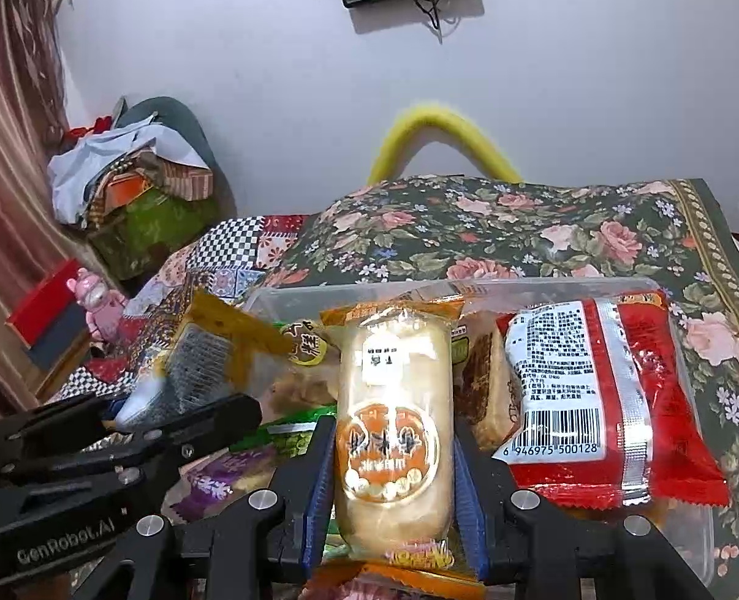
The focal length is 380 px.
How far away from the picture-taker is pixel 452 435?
0.103 meters

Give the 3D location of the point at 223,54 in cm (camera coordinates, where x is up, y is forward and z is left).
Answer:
(94.3, 114.4, 55.6)

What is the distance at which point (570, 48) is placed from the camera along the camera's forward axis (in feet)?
2.784

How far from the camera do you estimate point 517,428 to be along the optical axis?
115mm

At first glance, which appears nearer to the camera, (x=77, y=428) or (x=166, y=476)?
(x=166, y=476)

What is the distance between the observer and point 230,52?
1133mm

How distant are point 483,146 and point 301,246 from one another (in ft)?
3.032

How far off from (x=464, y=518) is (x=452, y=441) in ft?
0.084

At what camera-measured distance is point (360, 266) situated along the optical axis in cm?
36.0

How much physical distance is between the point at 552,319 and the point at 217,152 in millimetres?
1610

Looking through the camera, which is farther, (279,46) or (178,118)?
(178,118)

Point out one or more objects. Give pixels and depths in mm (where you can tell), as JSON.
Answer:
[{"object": "clear plastic box", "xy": [700, 550]}, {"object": "orange-trimmed wrapper", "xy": [393, 409], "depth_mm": 106}, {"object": "barcode", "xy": [562, 431], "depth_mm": 102}, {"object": "pink toy", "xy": [93, 299], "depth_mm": 770}, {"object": "yellow curved handle", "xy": [445, 123], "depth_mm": 1136}]

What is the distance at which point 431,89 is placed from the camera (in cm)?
108.8

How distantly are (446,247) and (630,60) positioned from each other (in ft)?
3.568

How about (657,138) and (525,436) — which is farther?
(657,138)

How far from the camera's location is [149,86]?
127.6 centimetres

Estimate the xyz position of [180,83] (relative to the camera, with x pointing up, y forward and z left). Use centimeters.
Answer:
(91.8, 125.0, 78.8)

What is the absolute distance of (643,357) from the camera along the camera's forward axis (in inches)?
4.45
